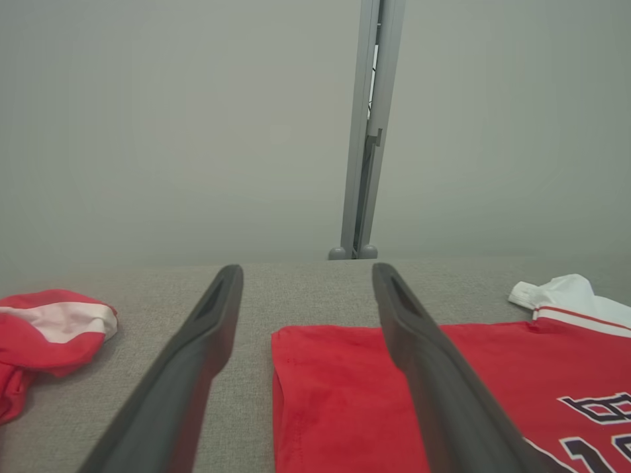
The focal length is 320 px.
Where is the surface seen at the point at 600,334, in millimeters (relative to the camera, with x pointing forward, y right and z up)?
(300, 275, -94)

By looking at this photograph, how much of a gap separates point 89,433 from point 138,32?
0.583m

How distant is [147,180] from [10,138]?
24.9 centimetres

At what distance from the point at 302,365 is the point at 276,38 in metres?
0.534

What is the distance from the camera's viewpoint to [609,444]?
0.680ft

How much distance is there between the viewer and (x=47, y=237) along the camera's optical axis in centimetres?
66.7

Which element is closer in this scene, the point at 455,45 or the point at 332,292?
the point at 332,292

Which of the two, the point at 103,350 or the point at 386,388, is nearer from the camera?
the point at 386,388

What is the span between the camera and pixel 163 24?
0.527 metres

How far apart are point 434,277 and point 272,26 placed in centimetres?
47.9

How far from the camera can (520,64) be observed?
611 millimetres

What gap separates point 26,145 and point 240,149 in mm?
394

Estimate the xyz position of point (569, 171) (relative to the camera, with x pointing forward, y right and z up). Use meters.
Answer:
(0.712, 0.563, 0.146)

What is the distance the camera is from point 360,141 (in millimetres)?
651

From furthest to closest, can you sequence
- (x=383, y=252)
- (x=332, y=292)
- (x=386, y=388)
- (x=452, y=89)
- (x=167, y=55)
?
(x=383, y=252), (x=452, y=89), (x=167, y=55), (x=332, y=292), (x=386, y=388)

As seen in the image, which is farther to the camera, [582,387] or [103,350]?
[103,350]

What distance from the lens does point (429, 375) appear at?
0.217 feet

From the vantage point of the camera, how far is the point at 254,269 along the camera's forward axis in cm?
42.6

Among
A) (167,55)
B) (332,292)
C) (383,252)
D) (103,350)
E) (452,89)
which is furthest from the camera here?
(383,252)

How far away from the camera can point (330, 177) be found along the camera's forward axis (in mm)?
672

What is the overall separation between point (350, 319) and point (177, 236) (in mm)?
506

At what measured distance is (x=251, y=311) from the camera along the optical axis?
0.335 meters

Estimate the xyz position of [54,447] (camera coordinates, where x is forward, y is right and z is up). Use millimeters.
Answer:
(200, -174, -141)
